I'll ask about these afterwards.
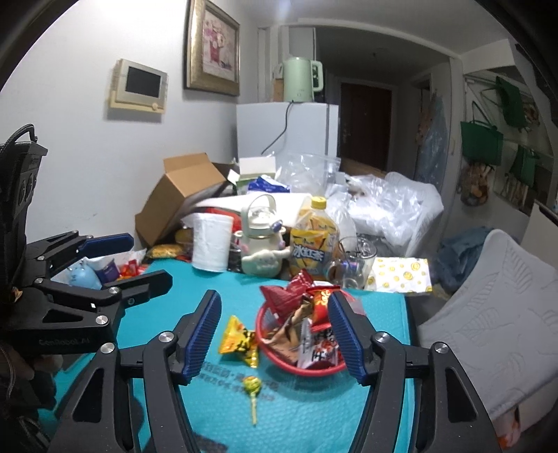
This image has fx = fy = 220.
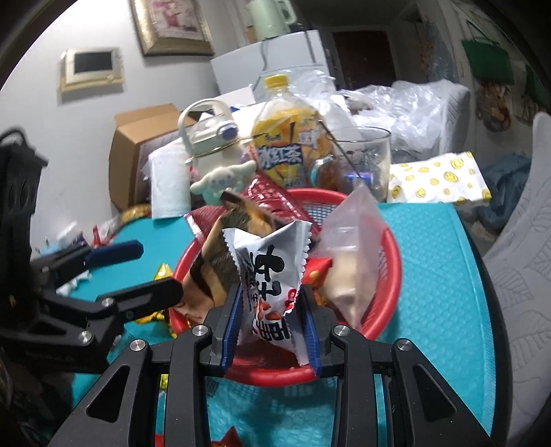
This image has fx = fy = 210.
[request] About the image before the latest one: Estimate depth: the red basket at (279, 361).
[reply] about 261 mm
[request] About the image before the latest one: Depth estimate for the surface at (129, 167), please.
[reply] about 506 mm
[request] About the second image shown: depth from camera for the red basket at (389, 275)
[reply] about 114 mm
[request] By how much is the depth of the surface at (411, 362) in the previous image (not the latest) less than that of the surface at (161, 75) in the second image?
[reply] 512 mm
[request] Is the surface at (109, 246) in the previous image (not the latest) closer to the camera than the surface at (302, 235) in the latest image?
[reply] no
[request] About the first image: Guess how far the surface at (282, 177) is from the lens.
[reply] about 698 mm
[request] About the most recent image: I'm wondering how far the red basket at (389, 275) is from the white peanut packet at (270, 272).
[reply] about 75 mm
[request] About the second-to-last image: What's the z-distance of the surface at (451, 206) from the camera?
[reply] about 1424 mm
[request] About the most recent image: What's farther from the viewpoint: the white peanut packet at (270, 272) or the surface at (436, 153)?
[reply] the surface at (436, 153)
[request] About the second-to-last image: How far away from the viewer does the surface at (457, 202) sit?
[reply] about 1373 mm
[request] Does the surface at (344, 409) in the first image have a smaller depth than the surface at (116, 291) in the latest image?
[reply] no
